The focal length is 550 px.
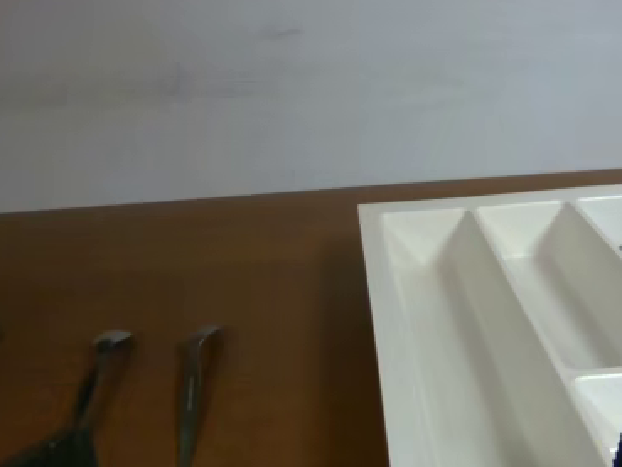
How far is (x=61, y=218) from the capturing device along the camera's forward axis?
620 mm

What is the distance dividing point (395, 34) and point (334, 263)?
0.25 meters

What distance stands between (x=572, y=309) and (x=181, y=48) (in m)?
0.44

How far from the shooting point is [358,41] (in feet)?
1.82

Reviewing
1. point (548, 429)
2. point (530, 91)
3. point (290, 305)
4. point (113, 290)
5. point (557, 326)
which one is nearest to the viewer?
point (548, 429)

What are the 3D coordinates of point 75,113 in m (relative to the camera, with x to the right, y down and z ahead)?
(-0.241, -0.123, 0.594)

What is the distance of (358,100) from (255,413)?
0.36 meters

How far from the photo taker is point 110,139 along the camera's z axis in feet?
1.98

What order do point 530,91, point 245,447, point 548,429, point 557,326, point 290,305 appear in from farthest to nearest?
point 530,91
point 290,305
point 557,326
point 245,447
point 548,429

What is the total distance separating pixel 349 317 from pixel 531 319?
0.14m

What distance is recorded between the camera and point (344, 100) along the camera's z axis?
22.80 inches

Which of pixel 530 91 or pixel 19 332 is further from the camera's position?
pixel 530 91

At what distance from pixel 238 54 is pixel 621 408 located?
1.523 feet

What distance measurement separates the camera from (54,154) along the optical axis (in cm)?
61.2

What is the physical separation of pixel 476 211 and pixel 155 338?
266mm

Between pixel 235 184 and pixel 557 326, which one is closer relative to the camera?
pixel 557 326

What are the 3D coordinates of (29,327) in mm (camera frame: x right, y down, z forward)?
(-215, 73, 436)

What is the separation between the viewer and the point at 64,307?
0.46 metres

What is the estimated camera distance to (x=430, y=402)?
32.9 centimetres

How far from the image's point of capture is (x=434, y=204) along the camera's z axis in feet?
1.47

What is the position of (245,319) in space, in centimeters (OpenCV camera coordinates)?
(-4.9, 6.5, 41.7)

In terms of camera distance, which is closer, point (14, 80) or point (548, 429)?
point (548, 429)

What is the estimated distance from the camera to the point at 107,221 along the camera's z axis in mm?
599
